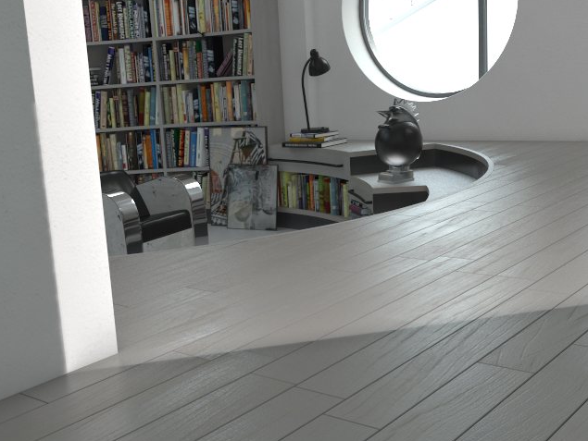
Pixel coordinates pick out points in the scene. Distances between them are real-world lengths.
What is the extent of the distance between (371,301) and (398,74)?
25.0m

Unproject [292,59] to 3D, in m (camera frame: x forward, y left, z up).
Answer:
(7.01, 0.02, 1.37)

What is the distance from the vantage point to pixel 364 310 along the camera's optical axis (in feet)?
7.43

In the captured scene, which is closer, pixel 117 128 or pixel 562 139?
pixel 562 139

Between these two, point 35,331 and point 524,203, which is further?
point 524,203

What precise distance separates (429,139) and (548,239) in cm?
363

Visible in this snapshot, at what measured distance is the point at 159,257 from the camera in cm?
302

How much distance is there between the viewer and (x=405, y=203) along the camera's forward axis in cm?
547

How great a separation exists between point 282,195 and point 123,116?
64.0 inches

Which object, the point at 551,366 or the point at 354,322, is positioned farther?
the point at 354,322

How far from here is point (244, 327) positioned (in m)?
2.16

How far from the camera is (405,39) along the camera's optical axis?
1040 inches

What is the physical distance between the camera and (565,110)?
5.87m

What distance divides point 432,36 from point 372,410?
83.8 ft

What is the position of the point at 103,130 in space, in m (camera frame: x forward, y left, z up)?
(7.20, 1.70, 0.80)

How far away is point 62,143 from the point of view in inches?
72.1

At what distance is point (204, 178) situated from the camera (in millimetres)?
7256

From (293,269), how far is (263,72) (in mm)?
4386

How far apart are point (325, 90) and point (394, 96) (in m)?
0.67

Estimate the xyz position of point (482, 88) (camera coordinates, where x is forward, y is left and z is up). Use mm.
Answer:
(6200, -1383, 973)

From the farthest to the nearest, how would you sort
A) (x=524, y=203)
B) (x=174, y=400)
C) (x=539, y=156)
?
(x=539, y=156) → (x=524, y=203) → (x=174, y=400)

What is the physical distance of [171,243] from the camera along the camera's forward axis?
5.35 metres

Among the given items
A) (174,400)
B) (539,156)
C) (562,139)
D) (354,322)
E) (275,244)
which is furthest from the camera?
(562,139)
